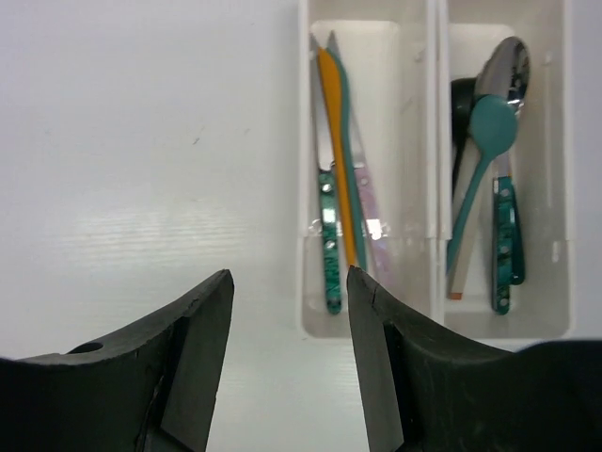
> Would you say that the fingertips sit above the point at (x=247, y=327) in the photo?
Yes.
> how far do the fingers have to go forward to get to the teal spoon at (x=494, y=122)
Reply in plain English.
15.2 centimeters from the fingertips.
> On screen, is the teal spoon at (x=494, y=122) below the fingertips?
No.
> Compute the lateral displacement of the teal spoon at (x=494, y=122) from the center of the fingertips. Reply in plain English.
It comes to 14.7 centimeters right.
